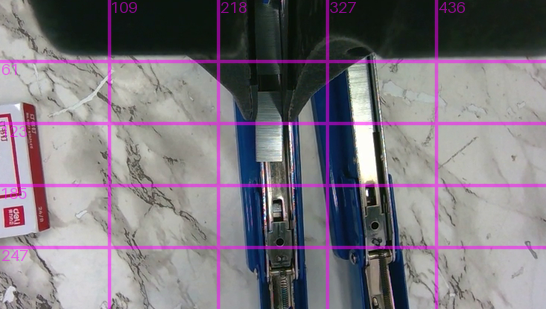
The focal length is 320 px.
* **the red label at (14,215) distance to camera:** 15.6 centimeters
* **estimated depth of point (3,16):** 16.7 centimeters
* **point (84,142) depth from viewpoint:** 17.2 centimeters
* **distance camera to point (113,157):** 17.4 centimeters
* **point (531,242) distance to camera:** 20.7 centimeters
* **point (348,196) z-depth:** 17.0 centimeters
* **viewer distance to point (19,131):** 15.7 centimeters
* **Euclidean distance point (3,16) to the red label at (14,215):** 10.9 centimeters
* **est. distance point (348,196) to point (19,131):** 17.3 centimeters
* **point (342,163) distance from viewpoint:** 17.7 centimeters
